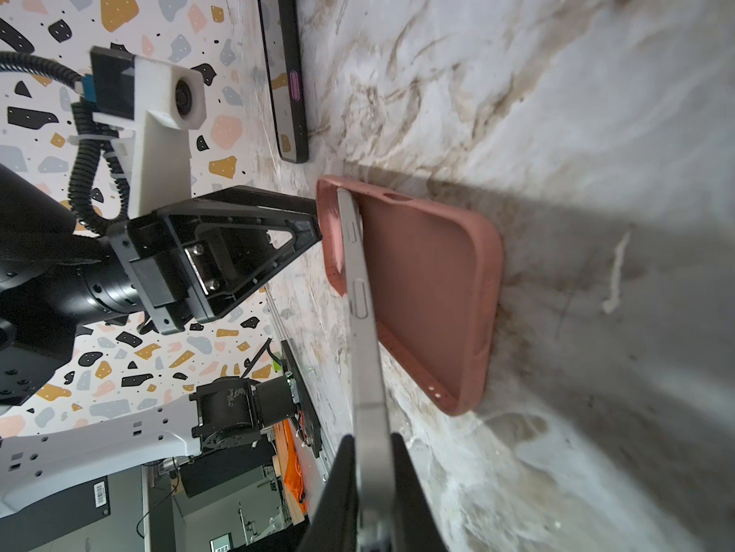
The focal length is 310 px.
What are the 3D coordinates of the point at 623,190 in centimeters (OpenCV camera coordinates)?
(5.4, -1.7, 6.3)

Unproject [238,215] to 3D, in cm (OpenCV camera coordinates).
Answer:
(-7.4, -3.2, 17.9)

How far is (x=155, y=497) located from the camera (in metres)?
0.857

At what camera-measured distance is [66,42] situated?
18.88 inches

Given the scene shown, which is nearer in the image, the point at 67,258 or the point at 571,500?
the point at 571,500

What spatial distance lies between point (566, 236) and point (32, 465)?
1.744 ft

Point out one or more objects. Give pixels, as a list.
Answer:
- pink phone case [431,295]

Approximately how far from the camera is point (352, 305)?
0.311ft

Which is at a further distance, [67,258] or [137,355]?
[137,355]

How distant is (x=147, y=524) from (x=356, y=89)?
3.544ft

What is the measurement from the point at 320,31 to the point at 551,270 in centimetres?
18.9

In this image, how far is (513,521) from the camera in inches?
4.43

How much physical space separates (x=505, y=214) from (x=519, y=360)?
0.141 feet

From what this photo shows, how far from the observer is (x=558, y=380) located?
0.085 m

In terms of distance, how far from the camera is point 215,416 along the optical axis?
1.418 feet

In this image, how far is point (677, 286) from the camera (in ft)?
0.191

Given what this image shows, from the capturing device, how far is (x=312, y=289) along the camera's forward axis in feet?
1.077

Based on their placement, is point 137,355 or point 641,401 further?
point 137,355
